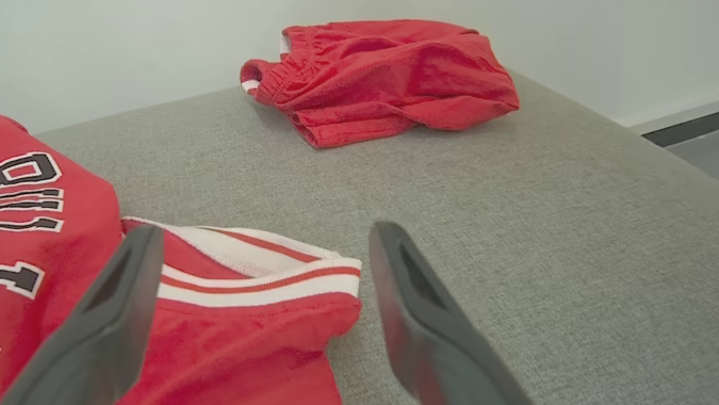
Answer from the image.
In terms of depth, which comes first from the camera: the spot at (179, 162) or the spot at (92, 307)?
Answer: The spot at (92, 307)
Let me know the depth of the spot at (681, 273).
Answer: About 0.246 m
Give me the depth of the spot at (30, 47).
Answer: About 0.515 m
